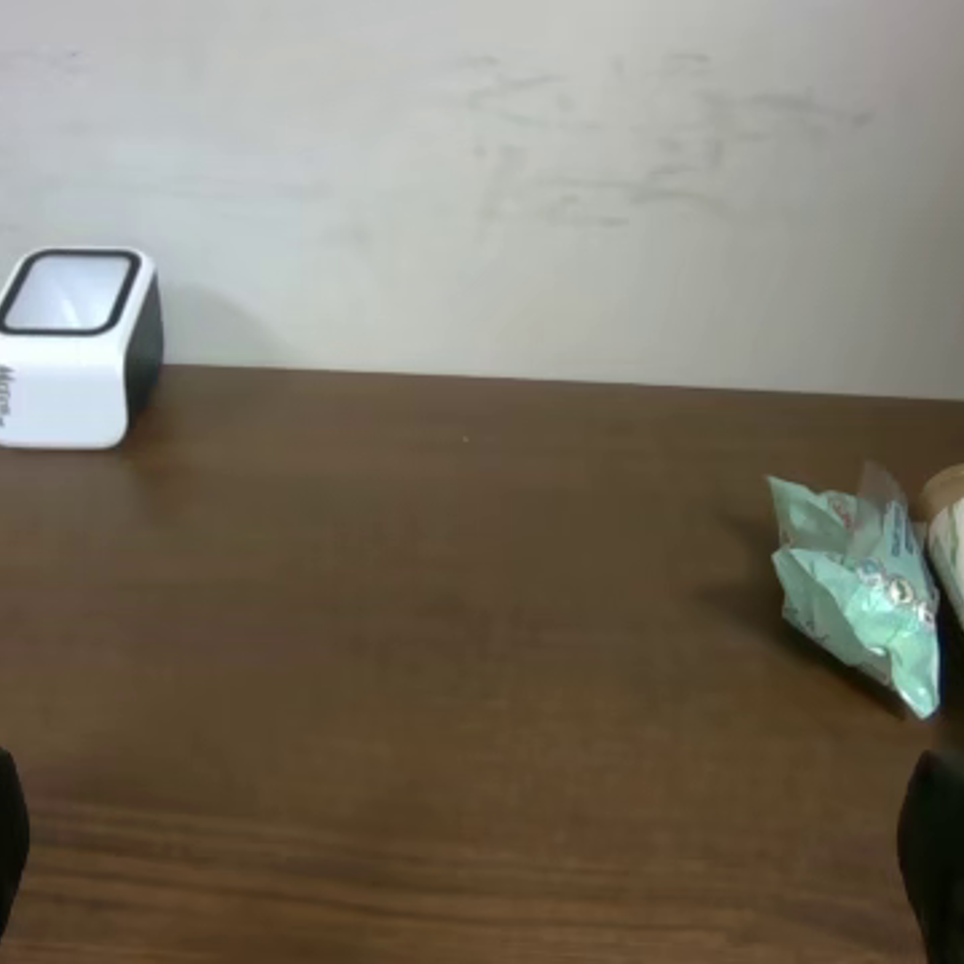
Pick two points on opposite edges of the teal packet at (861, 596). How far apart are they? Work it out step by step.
True span ≈ 6.1 cm
Opposite edges: (783, 607), (935, 586)
Span in the image = √((935 - 783)² + (607 - 586)²) = 153 px
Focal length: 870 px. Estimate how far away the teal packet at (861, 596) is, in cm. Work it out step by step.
Distance = focal length × true span / span in the image = 870 × 6.1 / 153 = 34.7 cm
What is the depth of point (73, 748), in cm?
31.8
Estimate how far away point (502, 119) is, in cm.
54.6
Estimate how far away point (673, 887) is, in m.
0.276
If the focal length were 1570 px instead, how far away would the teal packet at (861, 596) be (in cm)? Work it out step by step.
Distance = focal length × true span / span in the image = 1570 × 6.1 / 153 = 62.6 cm
